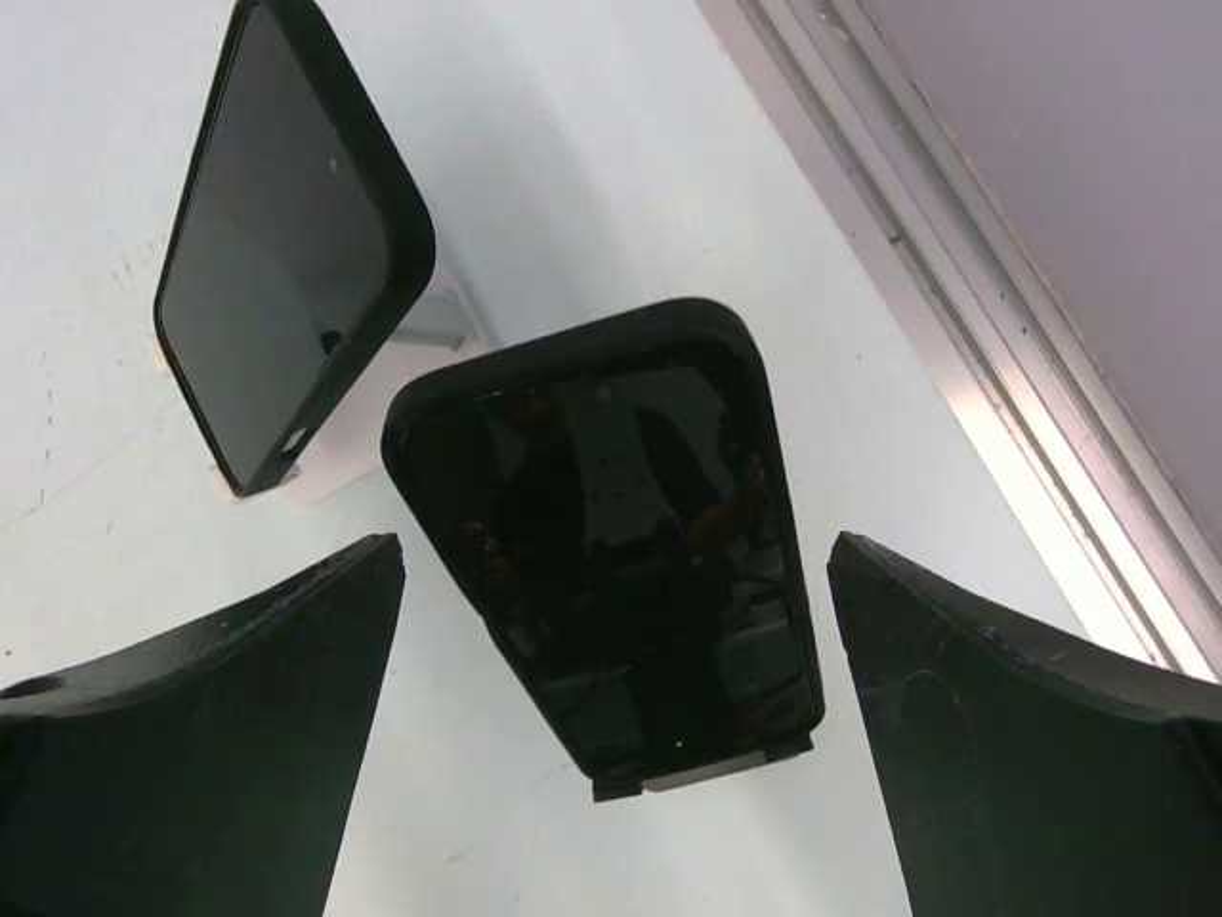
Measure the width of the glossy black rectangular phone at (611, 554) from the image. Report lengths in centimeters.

about 7.5 centimeters

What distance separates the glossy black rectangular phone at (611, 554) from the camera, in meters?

about 0.165 meters

